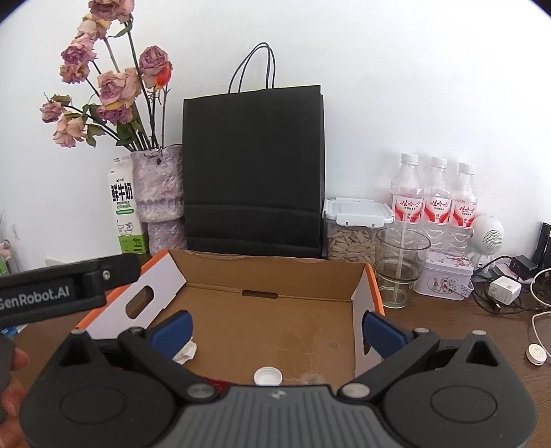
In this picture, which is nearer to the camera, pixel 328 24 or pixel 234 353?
pixel 234 353

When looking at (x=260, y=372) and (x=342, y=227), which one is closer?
(x=260, y=372)

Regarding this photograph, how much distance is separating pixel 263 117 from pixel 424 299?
397mm

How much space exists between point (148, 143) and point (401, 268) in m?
0.508

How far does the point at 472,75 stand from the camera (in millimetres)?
357

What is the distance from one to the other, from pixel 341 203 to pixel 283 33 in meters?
0.364

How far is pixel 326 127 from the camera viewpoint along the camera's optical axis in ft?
1.564

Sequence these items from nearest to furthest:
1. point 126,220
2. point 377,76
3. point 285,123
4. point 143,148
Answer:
1. point 285,123
2. point 377,76
3. point 143,148
4. point 126,220

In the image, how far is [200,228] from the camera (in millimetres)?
482

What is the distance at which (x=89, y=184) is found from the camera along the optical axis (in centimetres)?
66.8

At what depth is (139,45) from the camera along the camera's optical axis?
0.490 meters

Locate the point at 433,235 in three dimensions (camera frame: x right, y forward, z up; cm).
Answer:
(29.7, 43.4, -1.5)

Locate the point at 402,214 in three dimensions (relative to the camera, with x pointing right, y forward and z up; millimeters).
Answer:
(223, 429, 20)

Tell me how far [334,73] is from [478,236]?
0.417 m

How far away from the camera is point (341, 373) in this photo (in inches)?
10.17

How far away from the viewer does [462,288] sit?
353 mm

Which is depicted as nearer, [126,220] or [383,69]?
[383,69]

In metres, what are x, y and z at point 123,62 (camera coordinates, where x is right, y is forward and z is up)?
(-0.399, 0.517, 0.439)

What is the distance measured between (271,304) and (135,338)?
0.325 metres

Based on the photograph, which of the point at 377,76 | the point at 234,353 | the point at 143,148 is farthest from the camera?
the point at 143,148

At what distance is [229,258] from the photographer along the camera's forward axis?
0.401 m

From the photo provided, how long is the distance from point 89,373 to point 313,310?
0.349 meters

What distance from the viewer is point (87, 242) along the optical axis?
0.749 m
